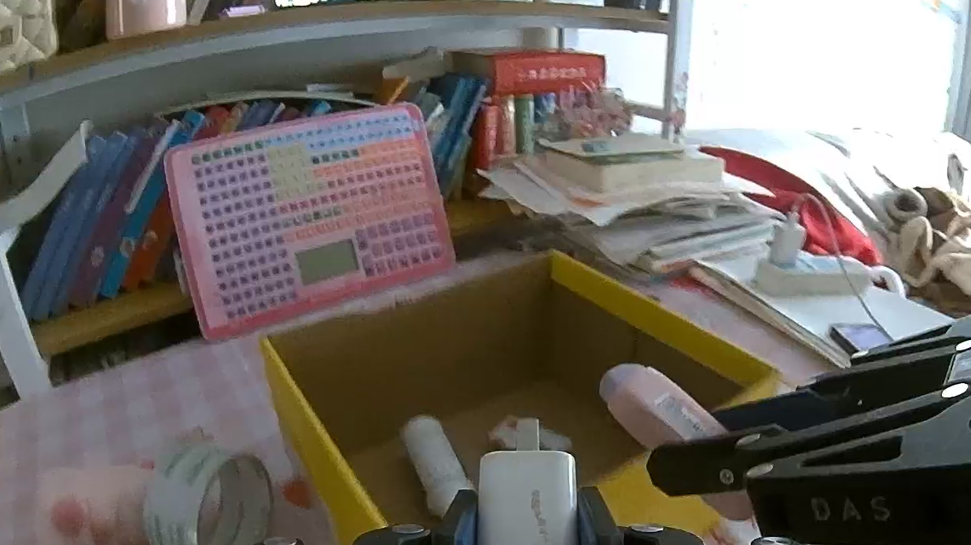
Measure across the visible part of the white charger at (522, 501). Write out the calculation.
Actual span ≈ 2.3 cm
Opposite edges: (479, 502), (576, 501)
Apparent span = √((576 - 479)² + (502 - 501)²) = 97 px
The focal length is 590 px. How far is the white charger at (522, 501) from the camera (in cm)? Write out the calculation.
Distance = focal length · actual span / apparent span = 590 · 2.3 / 97 = 14.0 cm
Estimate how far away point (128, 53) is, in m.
0.419
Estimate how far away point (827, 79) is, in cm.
156.7
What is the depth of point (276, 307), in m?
0.598
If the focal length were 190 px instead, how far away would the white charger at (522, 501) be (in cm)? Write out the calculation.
Distance = focal length · actual span / apparent span = 190 · 2.3 / 97 = 4.5 cm
